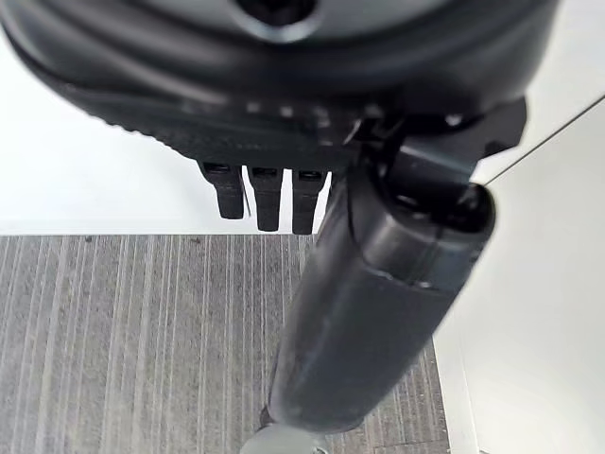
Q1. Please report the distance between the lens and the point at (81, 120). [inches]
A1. 13.1 inches

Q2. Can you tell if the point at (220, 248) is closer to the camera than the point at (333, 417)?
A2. Nope

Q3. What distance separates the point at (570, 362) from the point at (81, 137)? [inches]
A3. 26.1 inches

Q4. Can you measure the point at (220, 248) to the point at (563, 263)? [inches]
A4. 23.5 inches

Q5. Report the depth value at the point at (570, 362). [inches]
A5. 13.4 inches

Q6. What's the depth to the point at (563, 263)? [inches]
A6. 13.6 inches

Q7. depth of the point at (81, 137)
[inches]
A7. 14.3 inches

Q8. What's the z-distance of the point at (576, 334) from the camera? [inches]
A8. 13.1 inches

